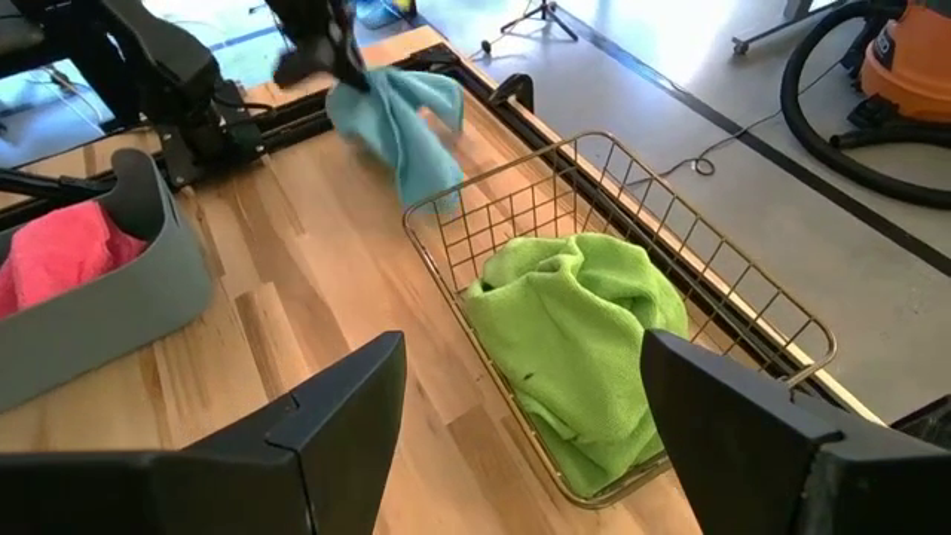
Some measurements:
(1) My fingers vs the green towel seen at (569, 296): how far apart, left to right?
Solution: Right by 0.052 m
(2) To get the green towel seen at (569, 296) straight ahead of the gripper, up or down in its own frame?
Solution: Down
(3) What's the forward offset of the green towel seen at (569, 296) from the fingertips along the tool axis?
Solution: 0.234 m
